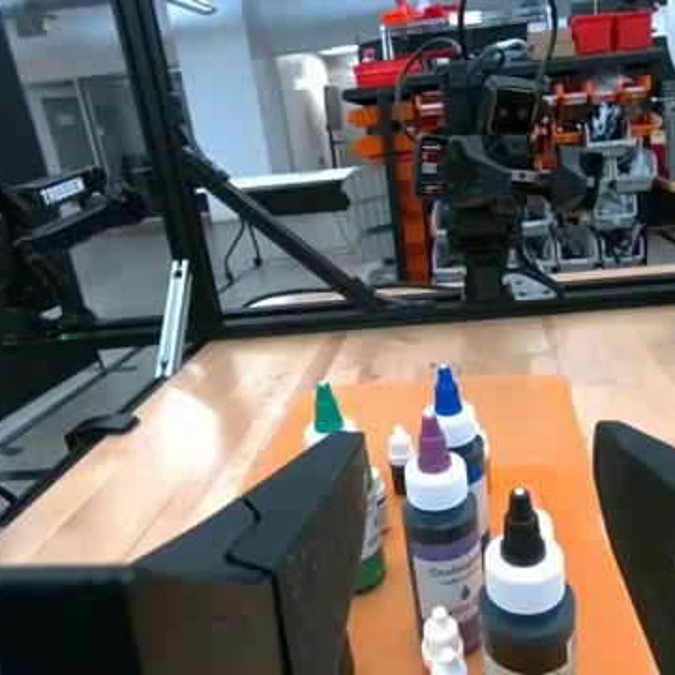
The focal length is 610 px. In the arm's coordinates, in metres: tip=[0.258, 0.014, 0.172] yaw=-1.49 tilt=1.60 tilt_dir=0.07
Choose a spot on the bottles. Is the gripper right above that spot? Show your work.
Bottles: pixel (441, 507)
Spot straight below the gripper: below the picture
Gap right in the picture ~ -0.014 m
Gap up in the picture ~ 0.125 m
Picture right, in the arm's axes = (cos(yaw), sin(yaw)) = (cos(-1.49), sin(-1.49)) = (0.081, -0.997)
Picture up, in the arm's axes = (-sin(yaw), cos(yaw)) = (0.997, 0.081)
Move = gap right * picture right + gap up * picture up = -0.014 * (0.081, -0.997) + 0.125 * (0.997, 0.081) = (0.123, 0.024) m
Goal = tip + move = (0.258, 0.014) + (0.123, 0.024) = (0.381, 0.038) m
Distance to move = sqrt(0.123**2 + 0.024**2) = 0.125 m
Lined up (within 0.02 m)? 0.125 >= 0.02, so no
